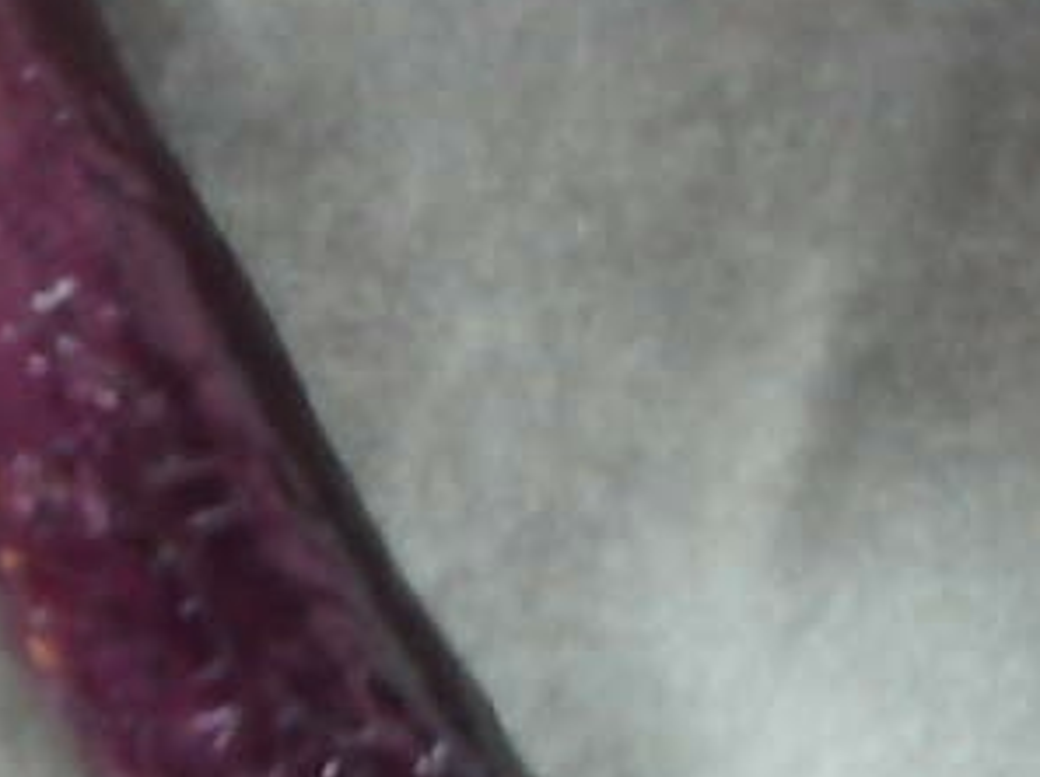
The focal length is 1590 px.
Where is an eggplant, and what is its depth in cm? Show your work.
Position in the image: (229, 624)
Endpoints: (14, 634), (338, 459)
Apparent size = √((338 - 14)² + (634 - 459)²) = 368 px
Physical size ≈ 3.4 cm
Depth = focal length · physical size / apparent size = 1590 · 3.4 / 368 = 14.7 cm
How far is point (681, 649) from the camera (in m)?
0.179
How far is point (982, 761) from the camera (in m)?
0.183
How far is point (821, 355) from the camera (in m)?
0.173
